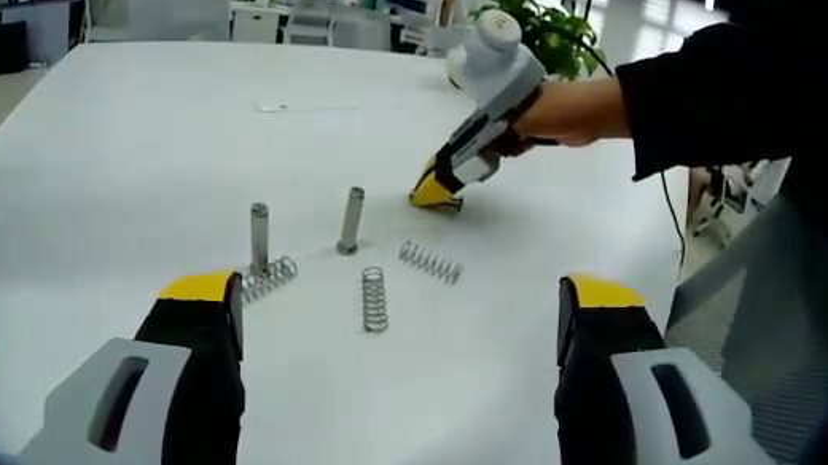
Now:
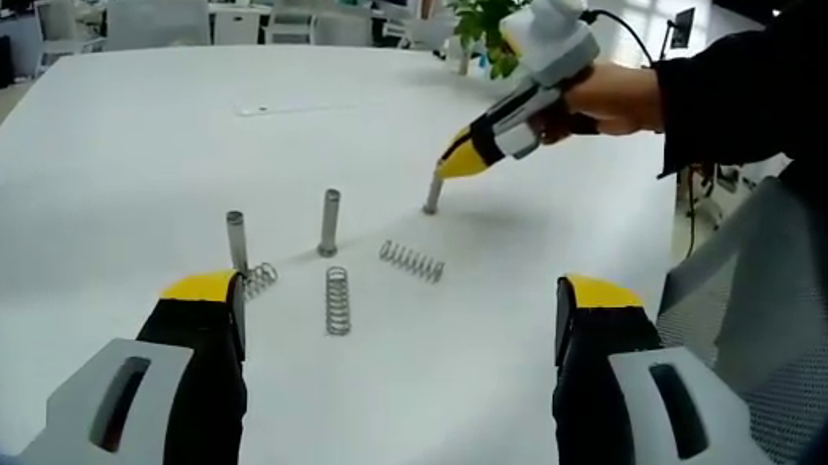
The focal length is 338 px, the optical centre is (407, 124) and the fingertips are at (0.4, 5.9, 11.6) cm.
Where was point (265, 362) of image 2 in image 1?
[279, 357]
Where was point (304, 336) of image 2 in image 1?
[319, 333]
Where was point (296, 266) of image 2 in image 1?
[316, 262]
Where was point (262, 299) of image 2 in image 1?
[280, 293]
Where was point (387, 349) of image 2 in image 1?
[403, 348]
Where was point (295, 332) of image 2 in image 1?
[311, 328]
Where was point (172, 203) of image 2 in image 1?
[190, 194]
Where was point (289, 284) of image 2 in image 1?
[307, 279]
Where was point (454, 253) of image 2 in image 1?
[471, 256]
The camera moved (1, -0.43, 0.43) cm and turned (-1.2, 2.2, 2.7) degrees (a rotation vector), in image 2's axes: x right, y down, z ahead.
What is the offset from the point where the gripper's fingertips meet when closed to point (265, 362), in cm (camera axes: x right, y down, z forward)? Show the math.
Match in image 1: (279, 357)
Lens distortion: too large to triangulate
Depth ≈ 14.9 cm
Right of the camera ≈ -8.3 cm
Down from the camera ≈ 13.9 cm
Offset = (right, down, depth) − fingertips = (-8.3, 13.9, 14.9) − (0.4, 5.9, 11.6) = (-8.7, 8.0, 3.3) cm
Between the fingers? no
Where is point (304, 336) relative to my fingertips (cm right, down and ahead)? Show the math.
Match in image 1: (319, 333)
Lens distortion: too large to triangulate
Depth ≈ 17.6 cm
Right of the camera ≈ -6.5 cm
Down from the camera ≈ 13.4 cm
Offset = (right, down, depth) − fingertips = (-6.5, 13.4, 17.6) − (0.4, 5.9, 11.6) = (-6.9, 7.5, 6.0) cm
Between the fingers? no
